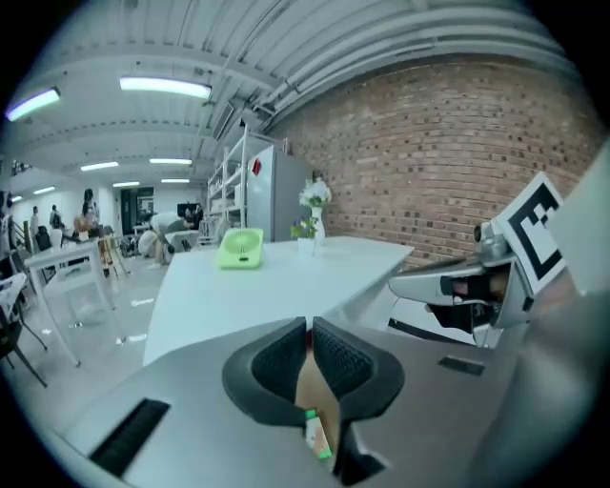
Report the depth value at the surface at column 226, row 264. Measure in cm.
approximately 37.8 cm
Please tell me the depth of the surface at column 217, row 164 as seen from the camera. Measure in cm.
approximately 266.5 cm
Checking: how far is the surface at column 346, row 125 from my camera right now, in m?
approximately 1.195 m
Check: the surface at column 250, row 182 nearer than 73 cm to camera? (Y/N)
N
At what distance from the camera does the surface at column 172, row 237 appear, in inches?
approximately 69.6 in
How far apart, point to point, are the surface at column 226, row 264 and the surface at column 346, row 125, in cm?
approximately 164.0 cm
